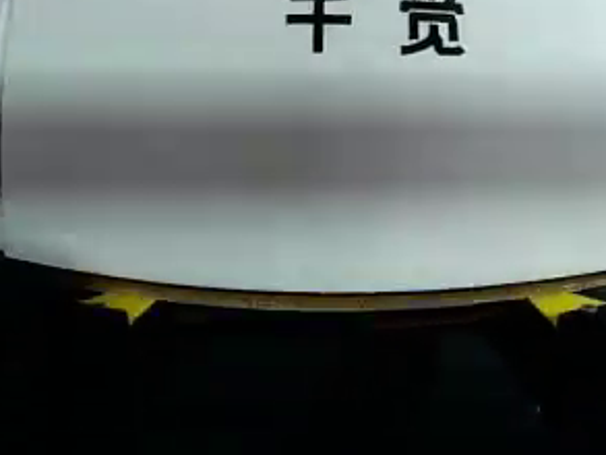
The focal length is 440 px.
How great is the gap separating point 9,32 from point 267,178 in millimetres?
72

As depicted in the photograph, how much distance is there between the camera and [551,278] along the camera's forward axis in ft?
0.27

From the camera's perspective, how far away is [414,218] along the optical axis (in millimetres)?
81

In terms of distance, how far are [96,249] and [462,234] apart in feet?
0.24

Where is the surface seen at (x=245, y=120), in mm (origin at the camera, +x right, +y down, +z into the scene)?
(-11, -20, 80)

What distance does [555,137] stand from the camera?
0.08 m

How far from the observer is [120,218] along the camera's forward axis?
0.280 feet

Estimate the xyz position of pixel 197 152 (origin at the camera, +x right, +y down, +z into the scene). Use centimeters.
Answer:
(-2.0, -1.4, 8.2)

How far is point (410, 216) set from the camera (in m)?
0.08

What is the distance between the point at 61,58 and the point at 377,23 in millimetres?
68

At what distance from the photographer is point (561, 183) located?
0.08 metres

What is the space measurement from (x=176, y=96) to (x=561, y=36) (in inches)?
3.16

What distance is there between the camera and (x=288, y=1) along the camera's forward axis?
0.246ft

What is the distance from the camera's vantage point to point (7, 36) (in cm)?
8.0

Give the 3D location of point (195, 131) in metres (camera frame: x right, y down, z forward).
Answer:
(-0.021, -0.018, 0.081)

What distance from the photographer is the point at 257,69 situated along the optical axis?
0.256ft

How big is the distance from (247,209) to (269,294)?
0.02 meters

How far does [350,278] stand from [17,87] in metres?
0.08
